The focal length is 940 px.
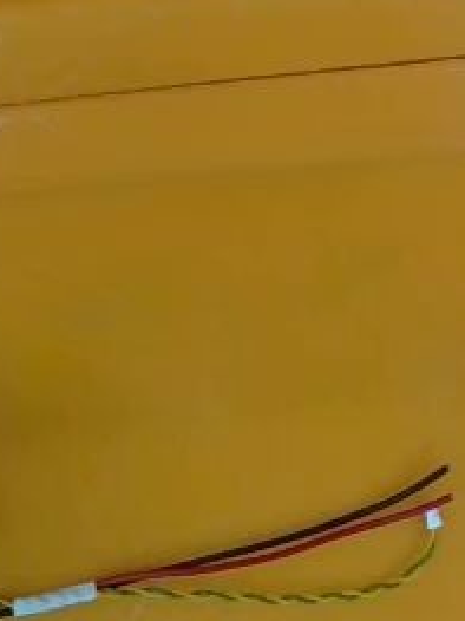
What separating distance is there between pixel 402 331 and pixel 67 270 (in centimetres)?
8.3

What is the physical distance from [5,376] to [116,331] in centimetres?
3.1

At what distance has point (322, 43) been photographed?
14.0 centimetres

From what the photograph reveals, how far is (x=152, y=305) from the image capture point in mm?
228

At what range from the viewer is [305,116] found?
145 millimetres

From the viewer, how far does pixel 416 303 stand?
8.96 inches

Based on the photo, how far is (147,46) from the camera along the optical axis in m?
0.140

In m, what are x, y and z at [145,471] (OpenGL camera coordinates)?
(-0.023, -0.042, -0.248)

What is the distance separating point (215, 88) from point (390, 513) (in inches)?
5.84

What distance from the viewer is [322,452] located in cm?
24.5

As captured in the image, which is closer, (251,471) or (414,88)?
(414,88)

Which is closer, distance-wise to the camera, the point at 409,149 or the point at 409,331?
the point at 409,149

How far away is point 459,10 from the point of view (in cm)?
13.8

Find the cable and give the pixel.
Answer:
(57, 600)

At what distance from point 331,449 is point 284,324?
0.038m

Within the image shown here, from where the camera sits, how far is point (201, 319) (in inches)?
9.04

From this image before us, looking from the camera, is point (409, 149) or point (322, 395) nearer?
point (409, 149)

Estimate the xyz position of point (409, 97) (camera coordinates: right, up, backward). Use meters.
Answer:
(0.028, 0.033, -0.144)
